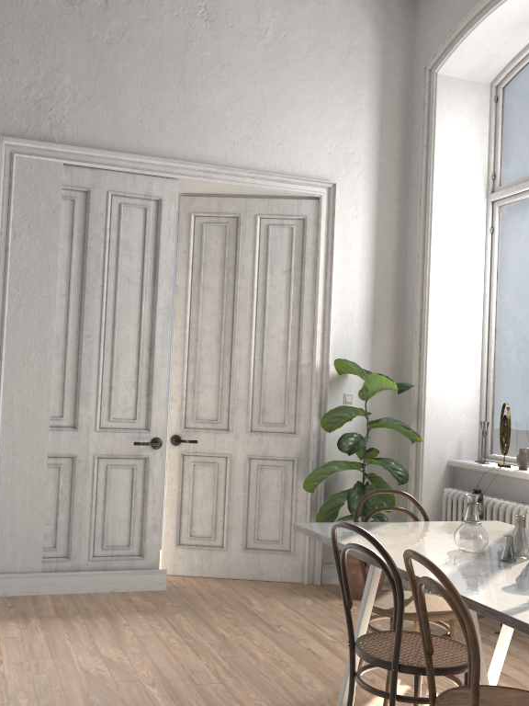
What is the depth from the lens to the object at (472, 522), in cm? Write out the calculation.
Edges: (467, 494), (477, 552)
Real span across the line of sight ~ 23.3 cm
Span in pixels = sqrt((477 - 467)**2 + (552 - 494)**2) = 59 px
Focal length ~ 810 px
Distance from the camera = focal length * real span / span in pixels = 810 * 23.3 / 59 = 319.9 cm
